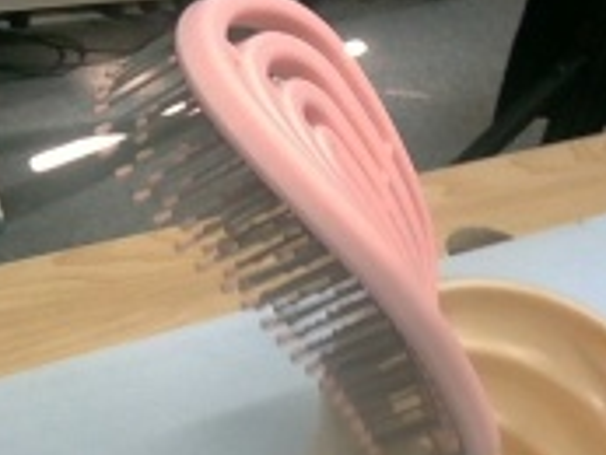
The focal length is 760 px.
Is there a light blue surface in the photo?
Yes, a light blue surface lies across the lower part of the photo.
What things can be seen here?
A hairbrush, a tan rounded dish or bowl, a light blue surface, a wooden strip and a dark floor.
Please tell me the depth of the surface at (5,250) as seen from the camera. (Unit: meters) Digits only.
1.319
Can you tell how far the brush located at (299,166) is from the camera? (Unit: meters) Digits only.
0.110
What is the true 3D distance from the surface at (597,103) to the brush located at (299,166)? (Unit: meters) Digits only.
1.493
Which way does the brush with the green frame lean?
The brush's frame is pink, not green, and its top leans to the left.
